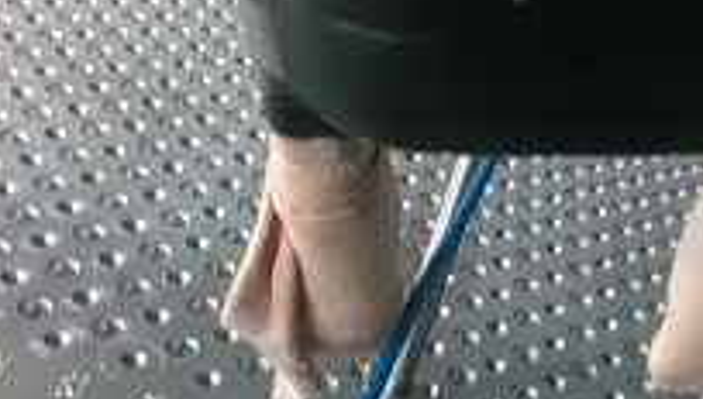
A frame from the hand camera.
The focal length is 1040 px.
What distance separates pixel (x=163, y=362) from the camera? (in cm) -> The depth is 29 cm.
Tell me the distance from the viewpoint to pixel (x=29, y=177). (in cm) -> It's about 35 cm away.
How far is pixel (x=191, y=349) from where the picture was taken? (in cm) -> Close to 30 cm.
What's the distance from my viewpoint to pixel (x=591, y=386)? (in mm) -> Approximately 323 mm.
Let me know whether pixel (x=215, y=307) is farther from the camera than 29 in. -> No.
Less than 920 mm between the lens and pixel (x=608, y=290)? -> Yes.
